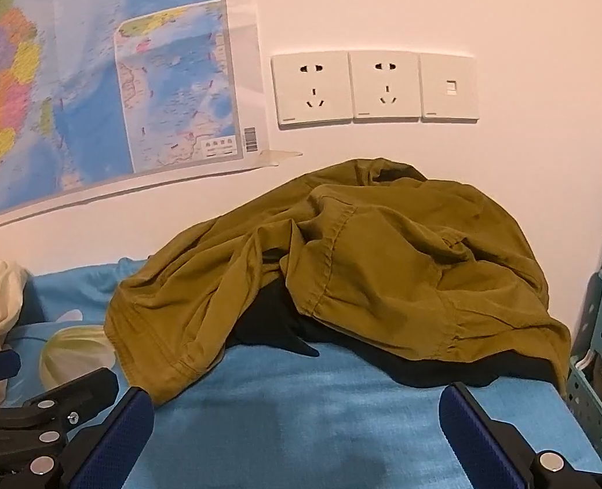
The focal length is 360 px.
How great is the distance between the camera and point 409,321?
0.654ft

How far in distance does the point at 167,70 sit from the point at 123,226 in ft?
0.578

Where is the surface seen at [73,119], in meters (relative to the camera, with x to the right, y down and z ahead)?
(-0.237, -0.142, 0.312)

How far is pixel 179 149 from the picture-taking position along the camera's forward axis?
342 millimetres

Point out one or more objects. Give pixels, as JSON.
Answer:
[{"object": "colourful map", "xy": [4, 78]}]

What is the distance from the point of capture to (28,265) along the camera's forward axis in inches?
14.80

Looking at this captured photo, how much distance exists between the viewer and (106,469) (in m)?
0.065

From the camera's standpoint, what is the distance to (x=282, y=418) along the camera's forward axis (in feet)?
0.679

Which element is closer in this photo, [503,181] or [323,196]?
[323,196]

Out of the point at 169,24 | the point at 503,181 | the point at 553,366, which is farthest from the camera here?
the point at 503,181

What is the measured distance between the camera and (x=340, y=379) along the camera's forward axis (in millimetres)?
236

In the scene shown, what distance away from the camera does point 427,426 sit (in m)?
0.188

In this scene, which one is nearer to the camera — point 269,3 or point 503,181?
point 269,3

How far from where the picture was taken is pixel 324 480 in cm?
16.2

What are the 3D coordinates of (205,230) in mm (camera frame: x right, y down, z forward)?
(-97, -15, 360)

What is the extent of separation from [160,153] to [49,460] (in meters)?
0.331

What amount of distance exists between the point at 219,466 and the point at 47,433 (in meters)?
0.131

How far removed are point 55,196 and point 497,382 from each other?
463mm
